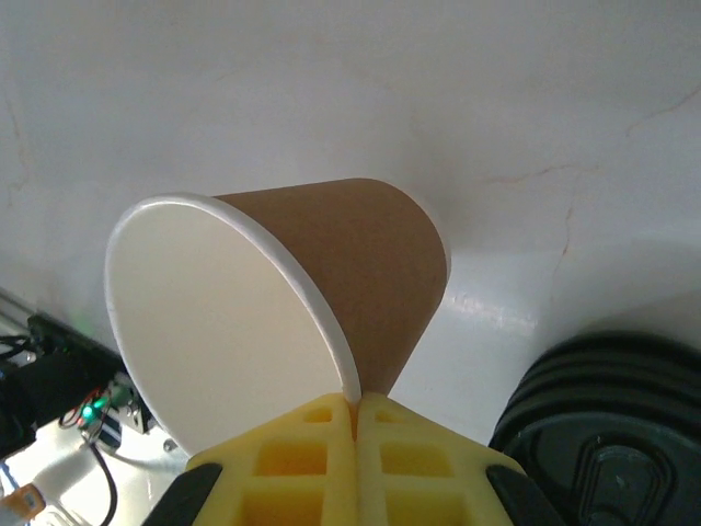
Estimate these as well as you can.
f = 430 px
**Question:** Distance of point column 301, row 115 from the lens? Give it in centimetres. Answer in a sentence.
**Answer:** The estimated depth of point column 301, row 115 from the camera is 22.8 centimetres.

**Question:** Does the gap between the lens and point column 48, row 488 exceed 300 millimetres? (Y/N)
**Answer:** Y

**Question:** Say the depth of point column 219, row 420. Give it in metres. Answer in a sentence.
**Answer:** The camera is separated from point column 219, row 420 by 0.139 metres.

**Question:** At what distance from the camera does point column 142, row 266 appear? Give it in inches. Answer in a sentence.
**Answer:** The estimated depth of point column 142, row 266 from the camera is 4.9 inches.

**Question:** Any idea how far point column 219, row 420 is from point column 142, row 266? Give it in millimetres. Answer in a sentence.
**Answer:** The real-world distance between point column 219, row 420 and point column 142, row 266 is approximately 55 millimetres.

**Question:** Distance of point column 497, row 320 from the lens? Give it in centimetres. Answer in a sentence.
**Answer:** The camera sees point column 497, row 320 at a depth of 20.5 centimetres.

